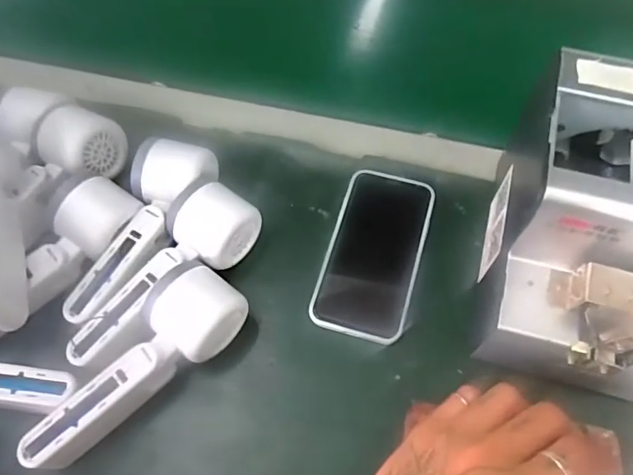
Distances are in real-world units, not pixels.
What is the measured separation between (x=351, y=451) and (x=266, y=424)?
6.3 cm

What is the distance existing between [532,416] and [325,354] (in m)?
0.153

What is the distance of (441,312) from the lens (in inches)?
15.39

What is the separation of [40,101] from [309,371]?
13.53 inches

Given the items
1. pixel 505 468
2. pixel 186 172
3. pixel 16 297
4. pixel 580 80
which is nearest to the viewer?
pixel 505 468

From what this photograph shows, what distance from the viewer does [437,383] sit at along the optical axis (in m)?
0.373

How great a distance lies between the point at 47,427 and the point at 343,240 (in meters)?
0.245

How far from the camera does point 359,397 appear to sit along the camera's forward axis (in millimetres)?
368

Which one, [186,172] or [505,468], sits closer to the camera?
[505,468]

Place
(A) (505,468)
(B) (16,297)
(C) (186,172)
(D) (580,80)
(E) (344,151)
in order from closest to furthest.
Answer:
(A) (505,468)
(D) (580,80)
(B) (16,297)
(C) (186,172)
(E) (344,151)

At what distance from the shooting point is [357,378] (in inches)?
14.65

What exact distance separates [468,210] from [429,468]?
0.234 m

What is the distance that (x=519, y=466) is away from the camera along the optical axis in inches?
9.94

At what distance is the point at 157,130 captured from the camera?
0.473 meters

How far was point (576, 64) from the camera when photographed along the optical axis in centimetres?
31.3

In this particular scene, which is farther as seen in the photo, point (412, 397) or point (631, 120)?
point (412, 397)

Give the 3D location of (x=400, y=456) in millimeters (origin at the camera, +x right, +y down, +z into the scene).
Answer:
(49, 127, 291)

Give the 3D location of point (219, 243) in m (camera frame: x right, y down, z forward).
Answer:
(-0.072, 0.004, 0.376)

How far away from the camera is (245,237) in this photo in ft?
1.329

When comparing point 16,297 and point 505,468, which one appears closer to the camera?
point 505,468

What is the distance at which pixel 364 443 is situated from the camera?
14.00 inches

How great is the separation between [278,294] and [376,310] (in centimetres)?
7.9

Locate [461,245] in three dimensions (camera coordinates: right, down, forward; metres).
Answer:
(0.123, 0.007, 0.424)
